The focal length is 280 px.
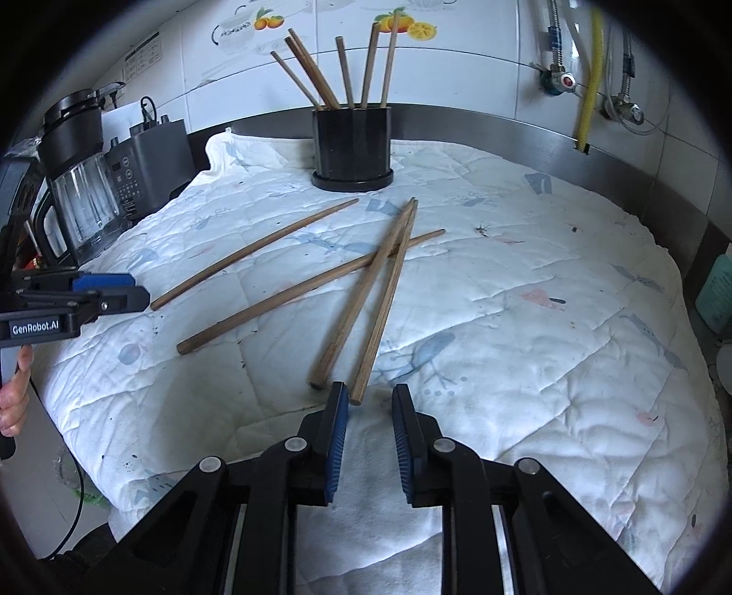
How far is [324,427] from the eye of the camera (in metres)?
0.08

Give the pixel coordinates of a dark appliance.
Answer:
(78,184)

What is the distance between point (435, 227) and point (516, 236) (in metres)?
0.09

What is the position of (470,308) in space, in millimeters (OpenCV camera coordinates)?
(67, -5, 172)

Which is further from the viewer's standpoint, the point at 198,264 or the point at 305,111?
the point at 305,111

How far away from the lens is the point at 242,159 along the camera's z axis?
0.45 metres

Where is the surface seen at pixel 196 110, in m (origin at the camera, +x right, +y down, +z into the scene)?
(-0.378, -0.457, 0.410)

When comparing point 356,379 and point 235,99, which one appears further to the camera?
point 235,99

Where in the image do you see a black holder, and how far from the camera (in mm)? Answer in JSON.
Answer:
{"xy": [351, 141], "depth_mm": 291}

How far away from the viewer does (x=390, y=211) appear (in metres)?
0.28

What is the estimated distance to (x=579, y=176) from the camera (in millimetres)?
326

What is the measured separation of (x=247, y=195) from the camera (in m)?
0.35

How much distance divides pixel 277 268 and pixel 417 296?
109 millimetres

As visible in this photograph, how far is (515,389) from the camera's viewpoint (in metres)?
0.13

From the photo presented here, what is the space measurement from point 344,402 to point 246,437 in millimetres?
52

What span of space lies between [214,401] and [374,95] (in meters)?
0.48

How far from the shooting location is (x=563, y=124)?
29.7 centimetres

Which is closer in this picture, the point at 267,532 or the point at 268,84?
the point at 267,532

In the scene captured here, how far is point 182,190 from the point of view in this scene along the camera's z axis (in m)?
0.42
